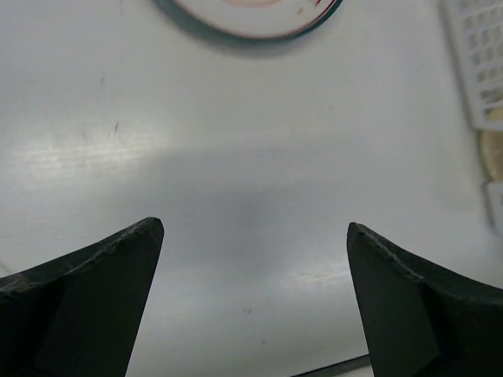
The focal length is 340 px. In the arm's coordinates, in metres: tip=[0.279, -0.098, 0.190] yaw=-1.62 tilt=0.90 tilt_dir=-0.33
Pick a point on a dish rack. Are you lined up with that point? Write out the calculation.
Dish rack: pixel (494, 14)
Where the gripper would land if it went straight down: (199, 203)
Error right in the image ≈ 0.336 m
Error up in the image ≈ 0.216 m
Image right, in the arm's axes = (cos(yaw), sin(yaw)) = (cos(-1.62), sin(-1.62)) = (-0.049, -0.999)
Image up, in the arm's axes = (-sin(yaw), cos(yaw)) = (0.999, -0.049)
Move = error right × image right + error up × image up = 0.336 × (-0.049, -0.999) + 0.216 × (0.999, -0.049) = (0.199, -0.346) m
Goal = tip + move = (0.279, -0.098) + (0.199, -0.346) = (0.478, -0.444) m
Distance to move = √(0.199² + (-0.346)²) = 0.399 m
Lined up (within 0.02 m)? 0.399 ≥ 0.02, so no
